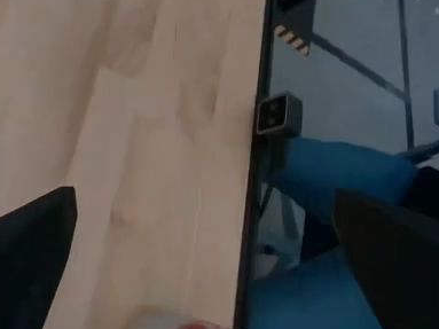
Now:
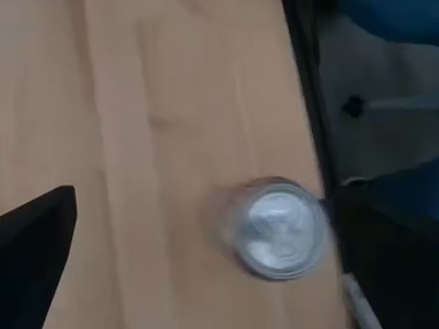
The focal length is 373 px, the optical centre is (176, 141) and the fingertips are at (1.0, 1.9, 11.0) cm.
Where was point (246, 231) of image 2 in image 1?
out of view
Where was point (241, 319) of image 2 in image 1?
out of view
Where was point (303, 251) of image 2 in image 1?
out of view
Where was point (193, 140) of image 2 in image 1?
[141, 249]
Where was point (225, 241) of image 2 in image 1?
out of view
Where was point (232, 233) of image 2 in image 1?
out of view
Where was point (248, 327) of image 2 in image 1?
out of view
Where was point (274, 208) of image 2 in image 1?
out of view
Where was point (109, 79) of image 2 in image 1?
[89, 157]
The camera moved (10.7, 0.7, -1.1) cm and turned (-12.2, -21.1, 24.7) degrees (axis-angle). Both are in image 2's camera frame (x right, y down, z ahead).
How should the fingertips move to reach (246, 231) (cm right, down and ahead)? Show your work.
In image 1: out of view, so can't triangulate
Depth by eye ≈ 22.5 cm
Right of the camera = (x - centre x) · depth / focal length = (246 - 176) · 22.5 / 373 = 4.2 cm
Down from the camera = (y - centre y) · depth / focal length = (231 - 141) · 22.5 / 373 = 5.4 cm
From the fingertips = (right, down, depth) - fingertips = (4.2, 5.4, 22.5) - (1.0, 1.9, 11.0) = (3.2, 3.5, 11.5) cm
Between the fingers? no
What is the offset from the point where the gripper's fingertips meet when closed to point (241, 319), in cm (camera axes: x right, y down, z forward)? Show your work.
In image 1: out of view, so can't triangulate
Depth by eye ≈ 32.9 cm
Right of the camera = (x - centre x) · depth / focal length = (241 - 176) · 32.9 / 373 = 5.7 cm
Down from the camera = (y - centre y) · depth / focal length = (319 - 141) · 32.9 / 373 = 15.7 cm
From the fingertips = (right, down, depth) - fingertips = (5.7, 15.7, 32.9) - (1.0, 1.9, 11.0) = (4.7, 13.8, 21.9) cm
Between the fingers? no
